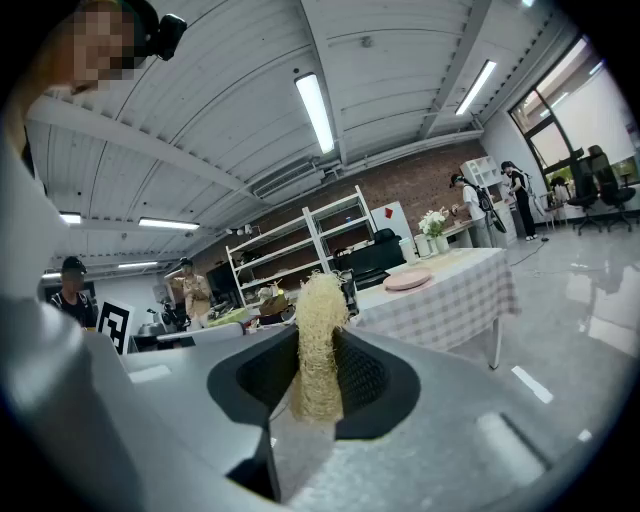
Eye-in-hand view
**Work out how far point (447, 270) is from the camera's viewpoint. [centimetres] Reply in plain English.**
Roughly 59cm from the viewpoint.

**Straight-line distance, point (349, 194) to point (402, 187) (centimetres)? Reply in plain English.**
115cm or so.

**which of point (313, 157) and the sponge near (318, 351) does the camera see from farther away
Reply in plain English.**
I'd go with point (313, 157).

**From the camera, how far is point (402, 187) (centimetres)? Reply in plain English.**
Somewhere near 279cm.

